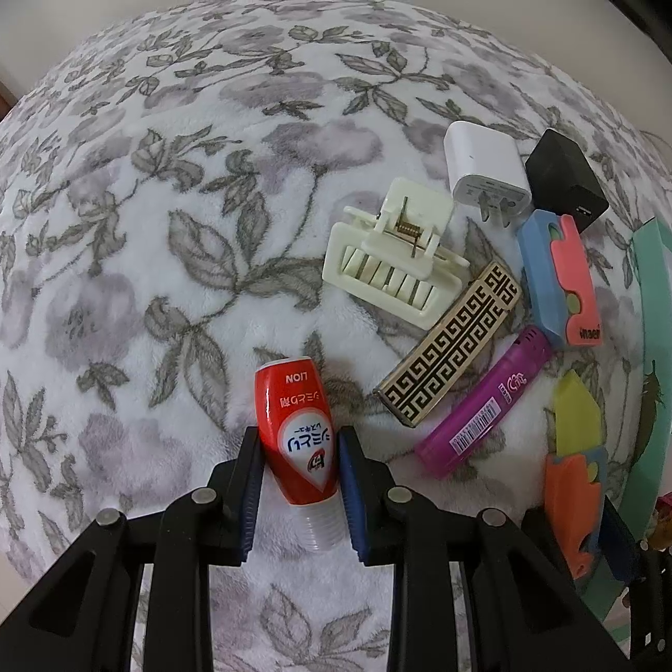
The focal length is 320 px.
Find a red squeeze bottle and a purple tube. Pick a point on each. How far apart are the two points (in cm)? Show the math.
Red squeeze bottle: pixel (296, 432), depth ≈ 10.3 cm
Purple tube: pixel (486, 405), depth ≈ 10.7 cm
Offset in the image plane ≈ 7.4 cm
Depth offset = 10.7 - 10.3 = 0.4 cm
Distance = √(offset in the image plane² + depth offset²) = √(7.4² + 0.4²) = 7.4 cm
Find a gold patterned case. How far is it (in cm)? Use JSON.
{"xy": [434, 365], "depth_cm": 10.8}
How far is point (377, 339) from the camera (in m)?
0.126
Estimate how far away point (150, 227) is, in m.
0.145
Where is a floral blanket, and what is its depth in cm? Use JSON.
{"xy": [130, 246], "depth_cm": 14.5}
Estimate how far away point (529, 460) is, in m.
0.110
